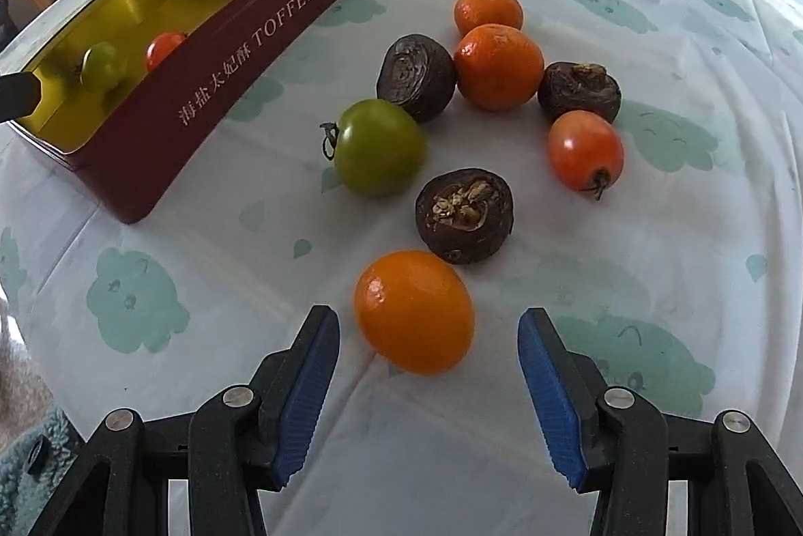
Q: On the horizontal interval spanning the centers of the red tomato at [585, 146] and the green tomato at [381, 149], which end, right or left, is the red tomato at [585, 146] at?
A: right
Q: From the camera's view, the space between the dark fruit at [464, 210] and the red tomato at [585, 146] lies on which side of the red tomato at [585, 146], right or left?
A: left
